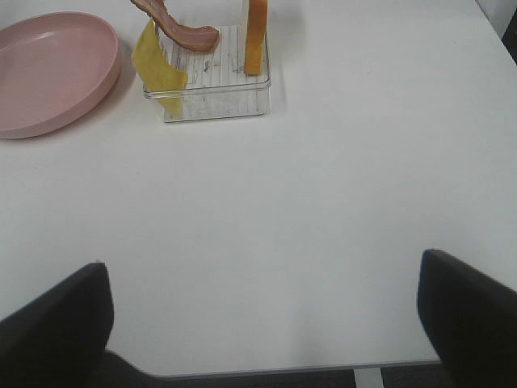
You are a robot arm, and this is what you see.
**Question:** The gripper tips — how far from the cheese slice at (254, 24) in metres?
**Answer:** 0.367

